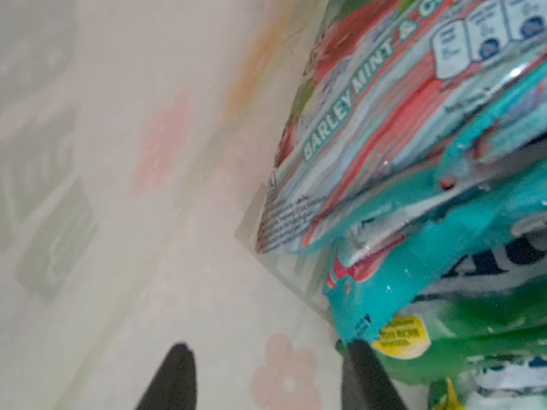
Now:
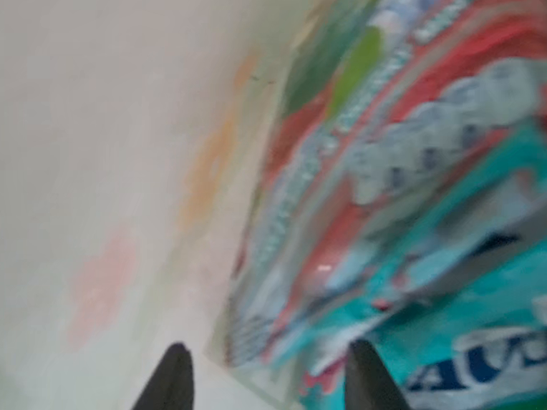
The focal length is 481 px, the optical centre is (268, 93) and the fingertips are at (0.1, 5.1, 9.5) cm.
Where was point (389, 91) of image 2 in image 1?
out of view
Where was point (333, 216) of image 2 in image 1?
[408, 93]
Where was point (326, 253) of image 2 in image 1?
[392, 130]
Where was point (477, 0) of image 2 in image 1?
out of view
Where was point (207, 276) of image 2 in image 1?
[241, 167]
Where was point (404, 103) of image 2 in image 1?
out of view
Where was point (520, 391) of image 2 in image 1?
out of view
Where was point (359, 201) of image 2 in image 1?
[442, 75]
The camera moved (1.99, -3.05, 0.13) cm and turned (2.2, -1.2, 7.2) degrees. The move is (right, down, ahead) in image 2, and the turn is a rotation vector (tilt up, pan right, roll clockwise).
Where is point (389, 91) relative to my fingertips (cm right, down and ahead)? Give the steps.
Same point in image 1: out of view, so can't triangulate
Depth ≈ 11.9 cm
Right of the camera = (x - centre x) × depth / focal length = (389 - 268) × 11.9 / 481 = 3.0 cm
Down from the camera = (y - centre y) × depth / focal length = (91 - 93) × 11.9 / 481 = 0.0 cm
Offset = (right, down, depth) - fingertips = (3.0, 0.0, 11.9) - (0.1, 5.1, 9.5) = (2.9, -5.1, 2.4) cm
Is that point where the fingertips would close? no
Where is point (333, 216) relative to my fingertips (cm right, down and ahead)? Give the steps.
Same point in image 1: (408, 93)
Lens distortion: small
With the camera's turn undone = (408, 93) rotated by (-2.2, 1.2, -7.2) degrees = (419, 93)
Parallax in y = 93 - 216 = -123 px
Pixels from centre = 93 - 93 = 0 px
Depth = (focal length × move down - pixels from centre × move ahead) / parallax = (481 × (-3.05) - 0 × 0.13) / (-123) = (-1467.05 - 0) / (-123) = -1467.05 / (-123) = 11.9 cm
Right of the camera ≈ 1.6 cm
Down from the camera ≈ 2.9 cm
Offset = (right, down, depth) - fingertips = (1.6, 2.9, 11.9) - (0.1, 5.1, 9.5) = (1.5, -2.2, 2.4) cm
Is that point where the fingertips would close? no
